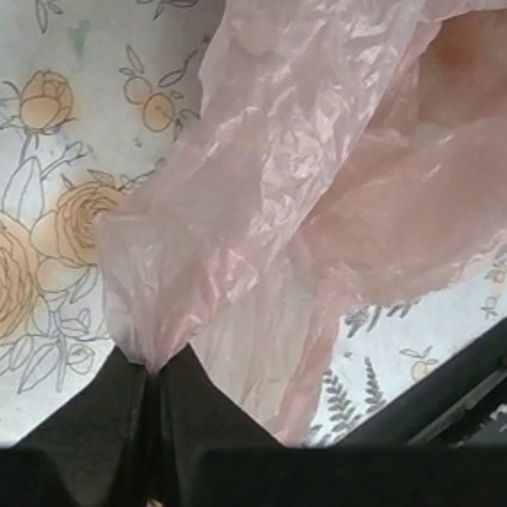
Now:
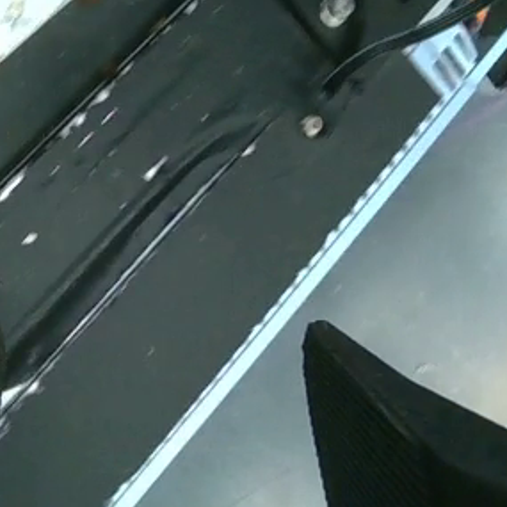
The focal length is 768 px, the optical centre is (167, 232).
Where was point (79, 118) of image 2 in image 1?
[504, 407]
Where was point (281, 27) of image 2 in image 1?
out of view
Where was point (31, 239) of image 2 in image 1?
hidden
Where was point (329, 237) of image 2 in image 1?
out of view
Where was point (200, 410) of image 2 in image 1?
out of view
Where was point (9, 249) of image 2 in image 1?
out of view
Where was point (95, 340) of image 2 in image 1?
out of view
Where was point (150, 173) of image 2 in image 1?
out of view
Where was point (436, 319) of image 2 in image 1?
out of view
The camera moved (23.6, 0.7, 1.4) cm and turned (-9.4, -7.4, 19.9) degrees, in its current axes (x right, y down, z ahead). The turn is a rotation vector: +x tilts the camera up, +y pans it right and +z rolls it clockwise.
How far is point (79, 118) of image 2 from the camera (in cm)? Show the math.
In image 1: (504, 407)
Lens distortion: small
With the camera's turn undone = (504, 407) rotated by (9.4, 7.4, -19.9) degrees = (645, 139)
Disparity in x = 645 - 79 = 566 px
Pixels from centre = 645 - 167 = 478 px
Depth = (focal length · move right - pixels from centre · move ahead) / disparity = (768 · 23.6 - 478 · 1.4) / 566 = (18124.8 - 669.2) / 566 = 17455.6 / 566 = 30.8 cm
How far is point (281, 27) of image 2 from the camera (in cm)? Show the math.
In image 1: out of view, so can't triangulate
Depth ≈ 34.0 cm
